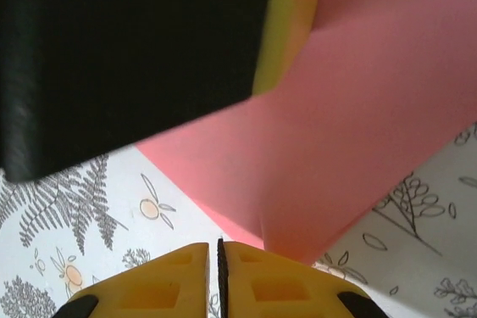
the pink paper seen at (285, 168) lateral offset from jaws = Right: 1.6 cm.
